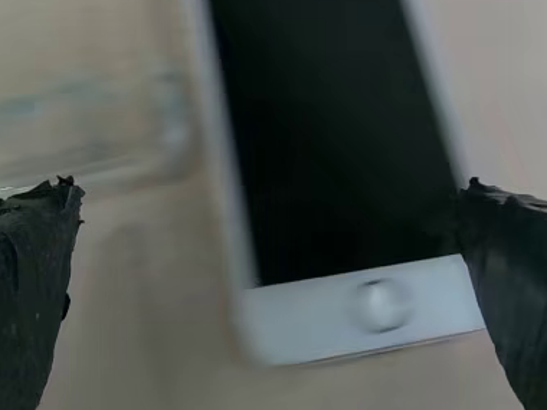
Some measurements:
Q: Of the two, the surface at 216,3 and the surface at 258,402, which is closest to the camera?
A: The surface at 258,402 sits closer.
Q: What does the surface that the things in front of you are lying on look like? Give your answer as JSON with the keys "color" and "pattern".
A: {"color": "beige", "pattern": "plain"}
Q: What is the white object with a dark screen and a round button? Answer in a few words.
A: A white smartphone
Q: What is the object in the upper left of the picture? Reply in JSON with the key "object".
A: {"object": "clear phone case"}
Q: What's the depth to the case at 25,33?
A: Close to 4.8 inches.
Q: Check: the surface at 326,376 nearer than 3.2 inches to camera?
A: No.
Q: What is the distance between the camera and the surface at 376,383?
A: The surface at 376,383 sits about 4.3 inches away.
